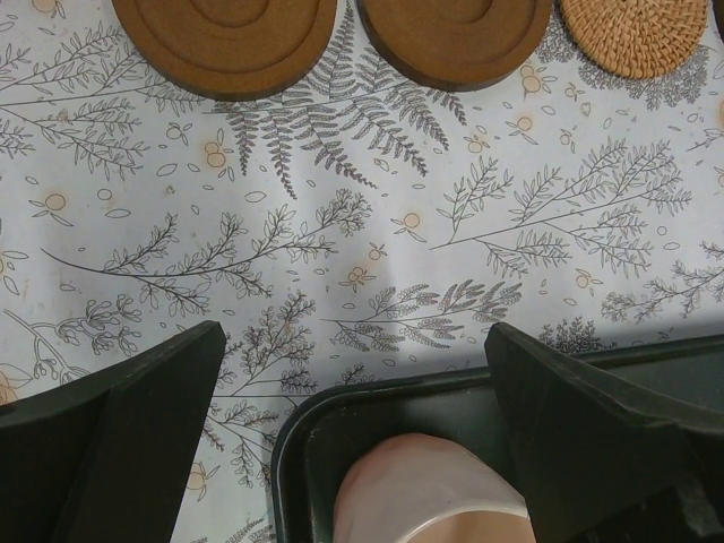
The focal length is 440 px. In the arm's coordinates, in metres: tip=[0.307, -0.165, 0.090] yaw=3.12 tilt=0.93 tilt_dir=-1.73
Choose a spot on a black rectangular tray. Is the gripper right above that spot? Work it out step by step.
Black rectangular tray: at (343, 421)
Going straight down, the gripper lands at: (329, 320)
Offset right in the image ~ 0.007 m
Offset up in the image ~ -0.052 m
Image right, in the arm's axes = (cos(yaw), sin(yaw)) = (cos(3.12), sin(3.12)) = (-1.000, 0.022)
Image up, in the arm's axes = (-sin(yaw), cos(yaw)) = (-0.022, -1.000)
Move = offset right * image right + offset up * image up = 0.007 * (-1.000, 0.022) + (-0.052) * (-0.022, -1.000) = (-0.006, 0.052) m
Goal = tip + move = (0.307, -0.165) + (-0.006, 0.052) = (0.301, -0.113) m
Length of the move = sqrt((-0.006)**2 + 0.052**2) = 0.052 m
Lined up (within 0.02 m)? 0.052 >= 0.02, so no
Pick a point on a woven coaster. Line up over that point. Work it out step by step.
Woven coaster: at (635, 39)
Going straight down, the gripper lands at: (329, 320)
Offset right in the image ~ 0.179 m
Offset up in the image ~ 0.164 m
Image right, in the arm's axes = (cos(yaw), sin(yaw)) = (cos(3.12), sin(3.12)) = (-1.000, 0.022)
Image up, in the arm's axes = (-sin(yaw), cos(yaw)) = (-0.022, -1.000)
Move = offset right * image right + offset up * image up = 0.179 * (-1.000, 0.022) + 0.164 * (-0.022, -1.000) = (-0.183, -0.160) m
Goal = tip + move = (0.307, -0.165) + (-0.183, -0.160) = (0.124, -0.325) m
Length of the move = sqrt((-0.183)**2 + (-0.160)**2) = 0.243 m
Already lined up (within 0.02 m)? 0.243 >= 0.02, so no
